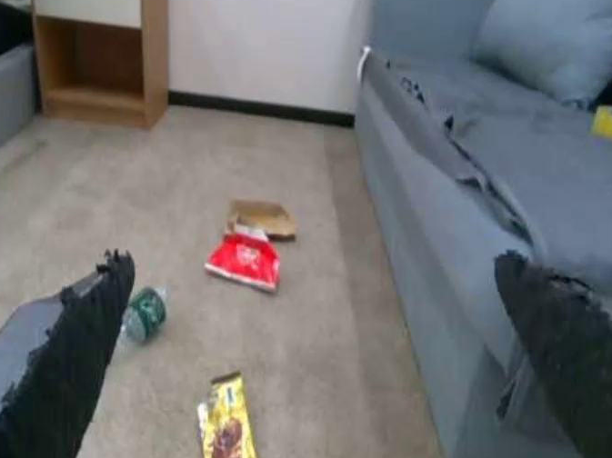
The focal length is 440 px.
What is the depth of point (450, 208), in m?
0.69
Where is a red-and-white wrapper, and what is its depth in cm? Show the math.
Location: (245, 257)
Edges: (218, 246), (278, 266)
Span in the image = √((278 − 218)² + (266 − 246)²) = 63 px
Actual span ≈ 14.7 cm
Depth = focal length × actual span ÷ span in the image = 440 × 14.7 ÷ 63 = 102.7 cm
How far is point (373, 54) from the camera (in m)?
1.43
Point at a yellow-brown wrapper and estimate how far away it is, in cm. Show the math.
Location: (224, 418)
Edges: (201, 449), (252, 440)
Span in the image = √((252 − 201)² + (449 − 440)²) = 52 px
Actual span ≈ 7.5 cm
Depth = focal length × actual span ÷ span in the image = 440 × 7.5 ÷ 52 = 63.5 cm
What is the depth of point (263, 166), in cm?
151.9
